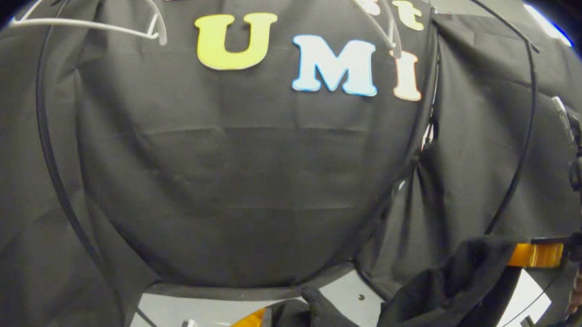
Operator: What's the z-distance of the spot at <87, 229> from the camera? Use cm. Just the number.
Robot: 61.9
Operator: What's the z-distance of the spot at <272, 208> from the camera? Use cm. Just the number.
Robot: 91.4
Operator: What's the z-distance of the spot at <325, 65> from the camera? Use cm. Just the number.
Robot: 82.6
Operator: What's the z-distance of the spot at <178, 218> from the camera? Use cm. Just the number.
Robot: 84.7
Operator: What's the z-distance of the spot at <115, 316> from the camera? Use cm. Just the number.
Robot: 61.5
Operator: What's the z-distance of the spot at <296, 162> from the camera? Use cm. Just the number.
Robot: 88.5
